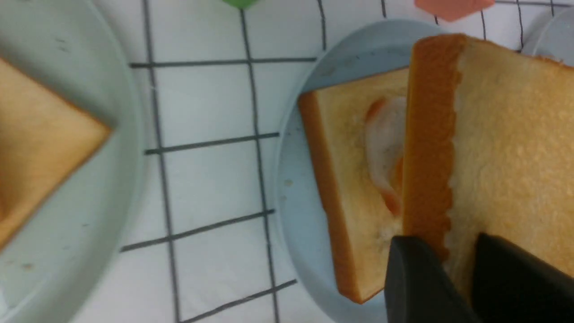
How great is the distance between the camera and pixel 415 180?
108mm

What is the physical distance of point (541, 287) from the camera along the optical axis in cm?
9.2

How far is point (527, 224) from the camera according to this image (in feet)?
0.403

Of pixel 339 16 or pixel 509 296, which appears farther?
pixel 339 16

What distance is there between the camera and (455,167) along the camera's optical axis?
0.104 metres

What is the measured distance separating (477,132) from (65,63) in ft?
0.510

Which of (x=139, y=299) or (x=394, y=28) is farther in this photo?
(x=394, y=28)

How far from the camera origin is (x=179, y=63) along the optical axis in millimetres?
198

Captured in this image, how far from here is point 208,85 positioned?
0.668 feet

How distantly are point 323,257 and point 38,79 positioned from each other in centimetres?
15.9

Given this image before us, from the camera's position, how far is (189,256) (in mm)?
193

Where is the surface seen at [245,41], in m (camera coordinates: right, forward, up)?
(-0.023, 0.215, 0.067)

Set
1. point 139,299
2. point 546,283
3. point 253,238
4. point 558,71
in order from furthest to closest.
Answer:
point 253,238 > point 139,299 > point 558,71 > point 546,283

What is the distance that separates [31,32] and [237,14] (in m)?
0.096

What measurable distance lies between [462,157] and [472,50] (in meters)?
0.028

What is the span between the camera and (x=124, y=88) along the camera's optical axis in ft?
0.567

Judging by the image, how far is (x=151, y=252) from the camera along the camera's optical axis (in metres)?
0.185

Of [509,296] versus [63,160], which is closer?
[509,296]

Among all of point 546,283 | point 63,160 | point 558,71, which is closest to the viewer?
point 546,283

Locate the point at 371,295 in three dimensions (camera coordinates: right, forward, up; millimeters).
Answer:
(44, 219, -70)

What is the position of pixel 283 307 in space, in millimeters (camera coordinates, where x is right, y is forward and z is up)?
(-3, 215, -75)

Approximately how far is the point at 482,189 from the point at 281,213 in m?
0.119

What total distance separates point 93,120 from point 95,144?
0.010 meters
